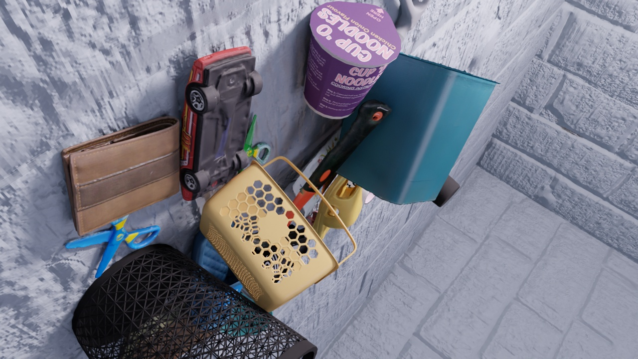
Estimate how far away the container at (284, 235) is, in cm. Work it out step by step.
Edges: (234, 176), (315, 283)
True span ≈ 18.7 cm
Span in the image = √((315 - 234)² + (283 - 176)²) = 134 px
Focal length ≈ 460 px
Depth = focal length × true span / span in the image = 460 × 18.7 / 134 = 64.2 cm
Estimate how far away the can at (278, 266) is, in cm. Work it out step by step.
Edges: (287, 221), (286, 301)
True span ≈ 15.1 cm
Span in the image = √((287 - 286)² + (301 - 221)²) = 80 px
Depth = focal length × true span / span in the image = 460 × 15.1 / 80 = 86.8 cm
